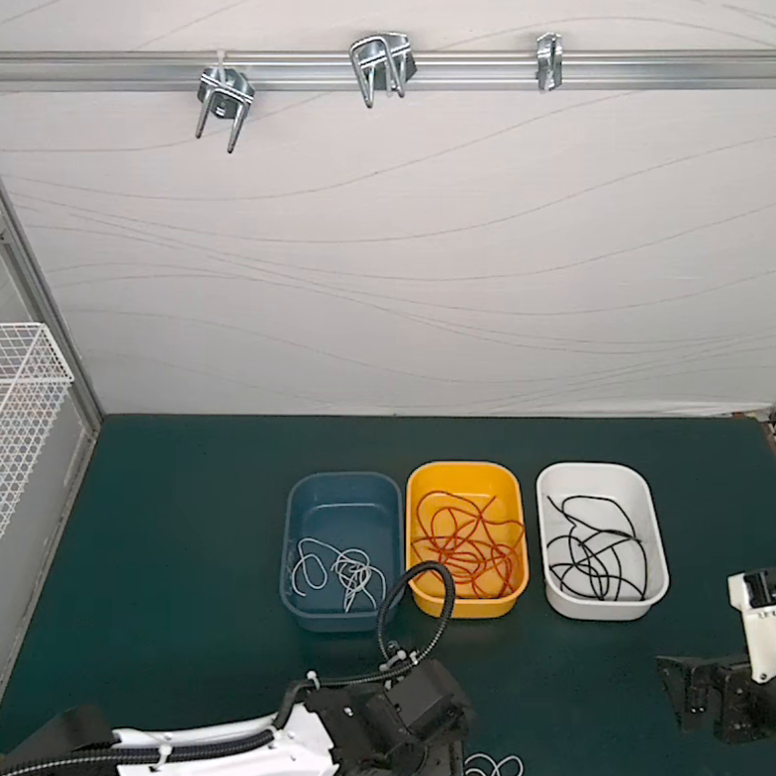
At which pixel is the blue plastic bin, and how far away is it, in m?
(344, 533), 1.082 m
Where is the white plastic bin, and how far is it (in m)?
(605, 556), 1.048 m
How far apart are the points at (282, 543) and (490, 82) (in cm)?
62.1
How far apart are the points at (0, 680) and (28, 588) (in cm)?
17.6
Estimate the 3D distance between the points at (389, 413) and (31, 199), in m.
0.62
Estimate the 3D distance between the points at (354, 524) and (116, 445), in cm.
44.5
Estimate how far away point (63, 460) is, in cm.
119.1
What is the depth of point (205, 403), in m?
1.24
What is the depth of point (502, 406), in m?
1.25
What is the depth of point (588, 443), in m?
1.23
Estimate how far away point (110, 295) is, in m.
1.09
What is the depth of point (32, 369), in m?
0.74
